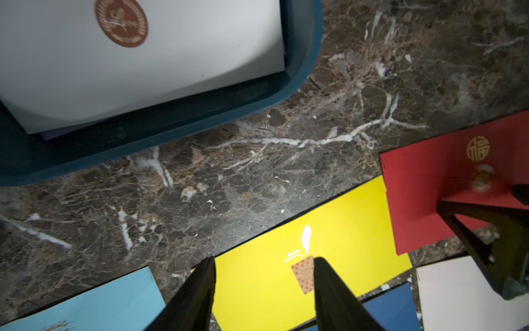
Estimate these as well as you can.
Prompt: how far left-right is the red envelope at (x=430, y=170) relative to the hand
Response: 7.3 inches to the right

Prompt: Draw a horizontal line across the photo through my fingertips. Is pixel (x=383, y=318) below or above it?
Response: Below

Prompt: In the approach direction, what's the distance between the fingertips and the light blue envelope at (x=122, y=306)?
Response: 1.8 inches

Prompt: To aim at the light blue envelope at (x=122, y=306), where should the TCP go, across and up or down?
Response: 5.6 inches to the left, then 4.9 inches down

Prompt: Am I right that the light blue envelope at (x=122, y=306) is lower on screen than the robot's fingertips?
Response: Yes

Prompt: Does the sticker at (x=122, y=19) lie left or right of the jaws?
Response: Left

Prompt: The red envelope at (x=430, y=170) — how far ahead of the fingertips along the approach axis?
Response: 4.4 inches

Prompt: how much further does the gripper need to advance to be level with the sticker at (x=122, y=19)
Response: 3.6 inches

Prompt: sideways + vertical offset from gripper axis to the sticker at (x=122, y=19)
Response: 3.7 inches to the left, then 4.4 inches up

